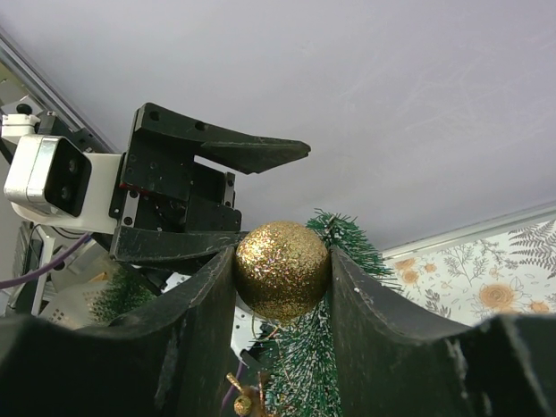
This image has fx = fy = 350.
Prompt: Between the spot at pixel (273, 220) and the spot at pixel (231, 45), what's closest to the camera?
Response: spot at pixel (231, 45)

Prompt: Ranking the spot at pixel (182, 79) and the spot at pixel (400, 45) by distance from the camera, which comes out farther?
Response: spot at pixel (182, 79)

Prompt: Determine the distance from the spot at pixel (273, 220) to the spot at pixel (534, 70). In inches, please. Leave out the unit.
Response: 20.6

